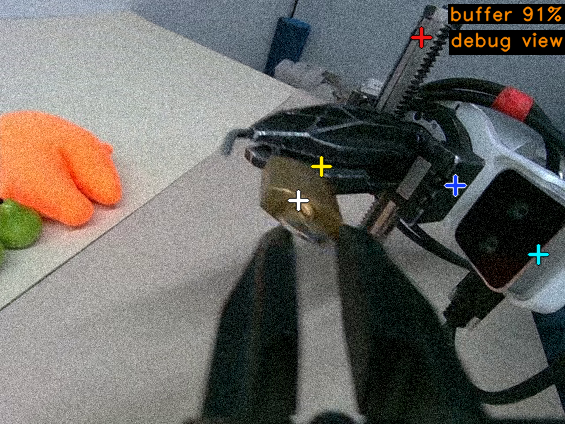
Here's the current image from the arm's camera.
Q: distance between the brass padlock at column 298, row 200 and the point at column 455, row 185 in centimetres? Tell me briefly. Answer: Straight line: 8.1 cm.
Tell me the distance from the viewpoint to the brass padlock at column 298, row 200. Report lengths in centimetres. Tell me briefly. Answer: Somewhere near 8.9 cm.
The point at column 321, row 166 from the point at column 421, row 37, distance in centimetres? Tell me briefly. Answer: Best guess: 7.2 cm.
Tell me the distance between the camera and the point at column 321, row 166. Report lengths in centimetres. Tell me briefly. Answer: It's 12.1 cm away.
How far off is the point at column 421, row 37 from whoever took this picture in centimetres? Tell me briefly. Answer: Close to 14.0 cm.
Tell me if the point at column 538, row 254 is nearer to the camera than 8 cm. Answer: nope
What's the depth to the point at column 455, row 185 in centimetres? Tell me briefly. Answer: Estimated at 13.8 cm.
